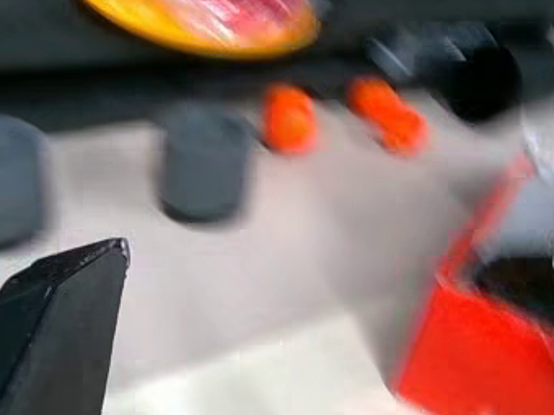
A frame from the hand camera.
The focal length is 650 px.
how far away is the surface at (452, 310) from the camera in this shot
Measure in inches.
11.4 inches
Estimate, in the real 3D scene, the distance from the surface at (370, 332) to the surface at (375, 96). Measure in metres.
0.256 metres
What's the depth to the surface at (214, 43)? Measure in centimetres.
45.9 centimetres
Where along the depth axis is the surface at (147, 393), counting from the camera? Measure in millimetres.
309 millimetres
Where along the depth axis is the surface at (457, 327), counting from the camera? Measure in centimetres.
29.2 centimetres
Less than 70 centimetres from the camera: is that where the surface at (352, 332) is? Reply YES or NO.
YES
